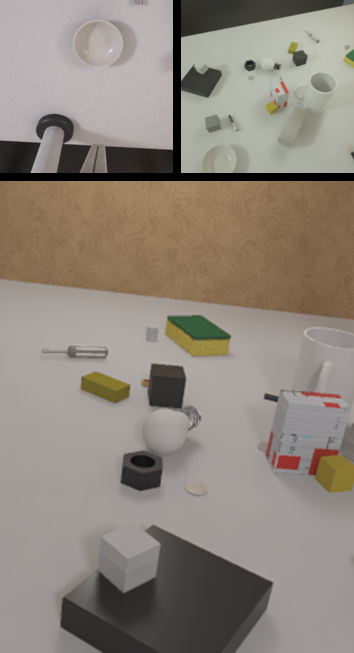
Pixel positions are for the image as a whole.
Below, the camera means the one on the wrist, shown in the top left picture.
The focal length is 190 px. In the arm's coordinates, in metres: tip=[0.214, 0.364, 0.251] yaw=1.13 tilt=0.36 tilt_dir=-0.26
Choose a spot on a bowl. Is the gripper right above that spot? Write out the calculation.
Bowl: pixel (98, 43)
Going straight down, the gripper lands at: (97, 40)
Error right in the image ≈ 0.001 m
Error up in the image ≈ -0.007 m
Image right, in the arm's axes = (cos(yaw), sin(yaw)) = (cos(1.13), sin(1.13)) = (0.427, 0.904)
Image up, in the arm's axes = (-sin(yaw), cos(yaw)) = (-0.904, 0.427)
Move = error right × image right + error up × image up = 0.001 × (0.427, 0.904) + (-0.007) × (-0.904, 0.427) = (0.007, -0.002) m
New position = tip + move = (0.214, 0.364) + (0.007, -0.002) = (0.221, 0.362) m
Distance to move = √(0.007² + (-0.002)²) = 0.007 m
Lined up (within 0.02 m)? 0.007 < 0.02, so yes
